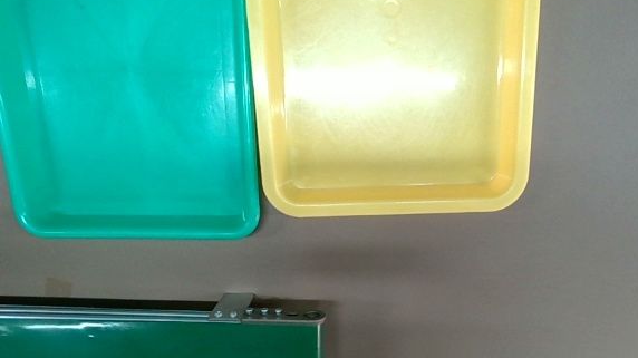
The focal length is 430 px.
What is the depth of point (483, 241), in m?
0.47
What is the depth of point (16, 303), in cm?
49.1
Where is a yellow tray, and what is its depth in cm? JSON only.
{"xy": [395, 71], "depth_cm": 42.8}
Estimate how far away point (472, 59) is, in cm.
42.5
